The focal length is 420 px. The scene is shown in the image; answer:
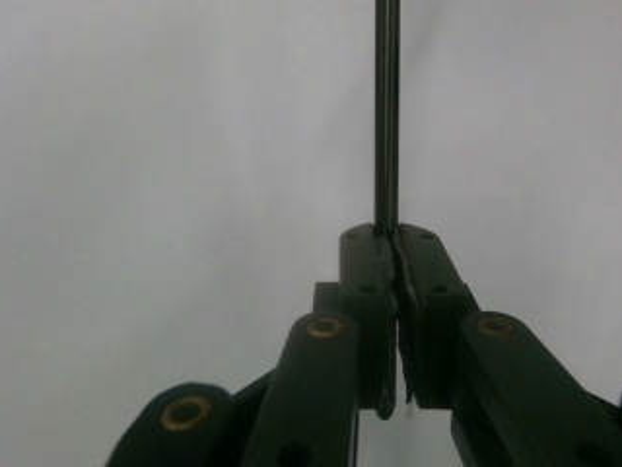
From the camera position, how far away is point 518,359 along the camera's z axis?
0.060m

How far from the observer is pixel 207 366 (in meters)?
0.137

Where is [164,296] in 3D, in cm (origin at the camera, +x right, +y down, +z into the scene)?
(-4.8, 2.1, 14.2)

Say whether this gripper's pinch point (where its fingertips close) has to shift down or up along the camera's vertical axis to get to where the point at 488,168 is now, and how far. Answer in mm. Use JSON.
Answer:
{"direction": "up", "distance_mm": 33}

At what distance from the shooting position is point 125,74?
16.7 centimetres

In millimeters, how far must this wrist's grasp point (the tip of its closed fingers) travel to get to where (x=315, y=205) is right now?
50

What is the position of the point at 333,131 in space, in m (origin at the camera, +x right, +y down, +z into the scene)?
(0.009, -0.040, 0.165)

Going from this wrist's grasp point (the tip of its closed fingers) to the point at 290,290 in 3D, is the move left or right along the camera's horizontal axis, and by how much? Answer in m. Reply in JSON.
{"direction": "left", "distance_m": 0.026}

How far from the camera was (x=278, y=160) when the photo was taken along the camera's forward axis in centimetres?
16.0

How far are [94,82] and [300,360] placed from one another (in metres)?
0.151

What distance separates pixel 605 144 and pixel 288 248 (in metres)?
0.143

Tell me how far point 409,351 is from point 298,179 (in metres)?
0.093

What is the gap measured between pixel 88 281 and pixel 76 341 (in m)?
0.019

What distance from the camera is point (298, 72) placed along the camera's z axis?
172mm

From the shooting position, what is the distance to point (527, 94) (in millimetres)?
176

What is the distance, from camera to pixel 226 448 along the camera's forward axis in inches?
2.20

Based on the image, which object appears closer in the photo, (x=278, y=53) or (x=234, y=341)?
(x=234, y=341)

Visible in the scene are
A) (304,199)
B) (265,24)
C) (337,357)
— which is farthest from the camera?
(265,24)

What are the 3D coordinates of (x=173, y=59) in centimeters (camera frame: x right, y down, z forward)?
(-5.4, -6.9, 17.1)

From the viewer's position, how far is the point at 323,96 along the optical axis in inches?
6.68

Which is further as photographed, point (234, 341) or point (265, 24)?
point (265, 24)

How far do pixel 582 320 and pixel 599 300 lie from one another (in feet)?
0.037

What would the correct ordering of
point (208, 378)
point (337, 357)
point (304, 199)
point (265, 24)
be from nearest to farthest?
point (337, 357) → point (208, 378) → point (304, 199) → point (265, 24)

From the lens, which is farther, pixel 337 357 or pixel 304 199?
pixel 304 199

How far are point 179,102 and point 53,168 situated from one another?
0.050 meters

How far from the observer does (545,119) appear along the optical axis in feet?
0.567

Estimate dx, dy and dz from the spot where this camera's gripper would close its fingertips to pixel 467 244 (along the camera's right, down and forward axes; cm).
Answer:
(3.9, -0.3, 4.2)
